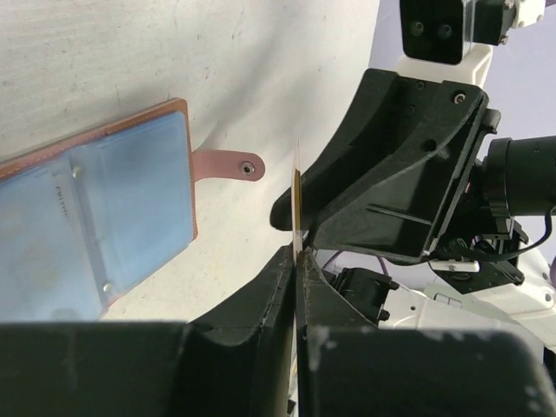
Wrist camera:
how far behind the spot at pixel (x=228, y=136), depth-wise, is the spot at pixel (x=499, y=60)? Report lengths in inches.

Approximately 9.5 inches.

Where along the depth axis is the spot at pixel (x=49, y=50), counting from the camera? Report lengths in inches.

Approximately 6.1 inches.

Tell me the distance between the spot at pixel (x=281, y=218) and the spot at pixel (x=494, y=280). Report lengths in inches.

Approximately 9.1 inches.

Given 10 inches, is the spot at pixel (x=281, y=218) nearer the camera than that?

Yes.

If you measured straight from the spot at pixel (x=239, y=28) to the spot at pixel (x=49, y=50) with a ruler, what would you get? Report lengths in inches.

Approximately 5.4 inches.

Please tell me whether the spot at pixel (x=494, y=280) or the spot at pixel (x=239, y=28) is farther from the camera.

The spot at pixel (x=494, y=280).

